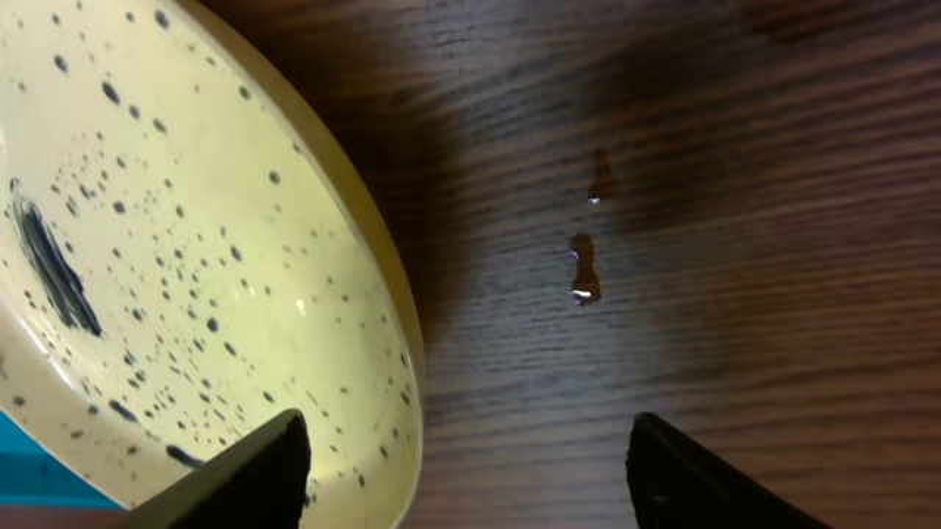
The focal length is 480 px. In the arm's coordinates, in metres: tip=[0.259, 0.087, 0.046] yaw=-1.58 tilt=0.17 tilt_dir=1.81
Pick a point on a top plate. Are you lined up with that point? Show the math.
Top plate: pixel (208, 309)
Going straight down, the gripper lands at: (496, 303)
Offset right in the image ≈ -0.083 m
Offset up in the image ≈ -0.002 m
Image right, in the arm's axes = (cos(yaw), sin(yaw)) = (cos(-1.58), sin(-1.58)) = (-0.009, -1.000)
Image up, in the arm's axes = (-sin(yaw), cos(yaw)) = (1.000, -0.009)
Move = offset right × image right + offset up × image up = -0.083 × (-0.009, -1.000) + (-0.002) × (1.000, -0.009) = (-0.001, 0.083) m
Goal = tip + move = (0.259, 0.087) + (-0.001, 0.083) = (0.258, 0.170) m
Length of the move = √((-0.001)² + 0.083²) = 0.083 m
Lined up (within 0.02 m)? 0.083 ≥ 0.02, so no
